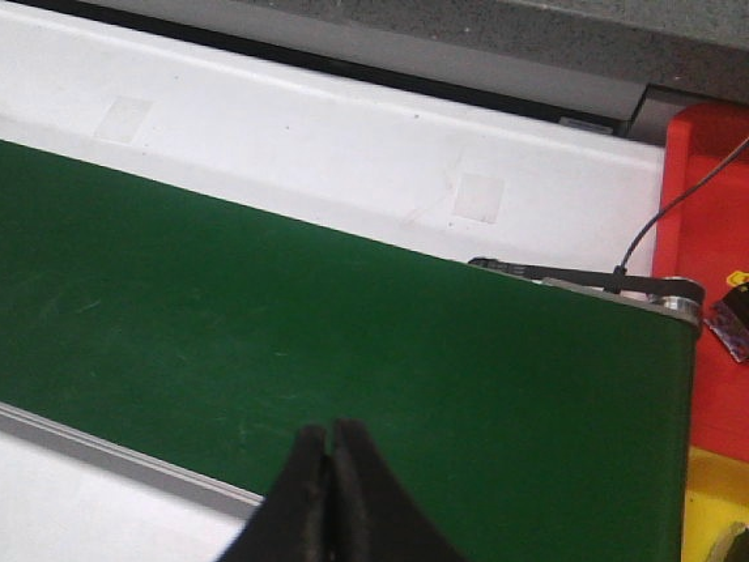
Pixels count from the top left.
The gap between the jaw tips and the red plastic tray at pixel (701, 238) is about 39 cm.
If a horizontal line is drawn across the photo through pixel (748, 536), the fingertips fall above it.
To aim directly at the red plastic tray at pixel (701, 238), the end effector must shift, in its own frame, down.
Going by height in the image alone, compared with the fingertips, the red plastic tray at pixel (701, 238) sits higher.
